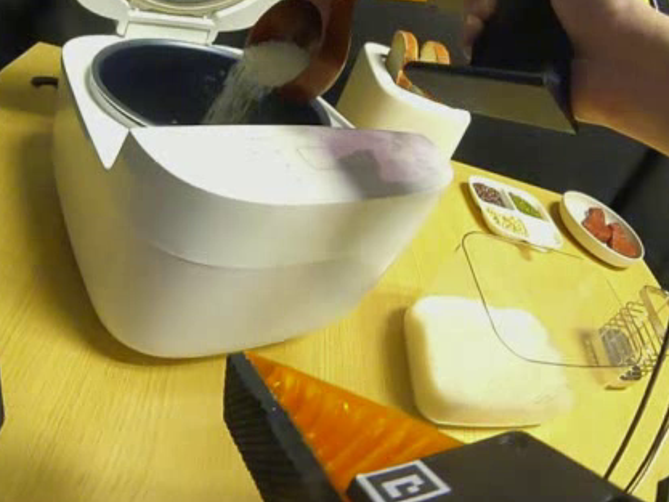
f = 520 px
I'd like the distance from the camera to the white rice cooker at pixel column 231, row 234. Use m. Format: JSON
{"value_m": 0.256}
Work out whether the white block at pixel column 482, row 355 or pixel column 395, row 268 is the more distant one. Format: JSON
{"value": "pixel column 395, row 268"}
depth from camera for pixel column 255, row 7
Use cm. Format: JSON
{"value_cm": 46.5}
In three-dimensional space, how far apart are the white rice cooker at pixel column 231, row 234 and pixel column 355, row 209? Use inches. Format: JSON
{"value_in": 2.9}
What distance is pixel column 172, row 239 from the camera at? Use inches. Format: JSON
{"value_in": 9.9}
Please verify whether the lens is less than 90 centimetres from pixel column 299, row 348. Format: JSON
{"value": true}
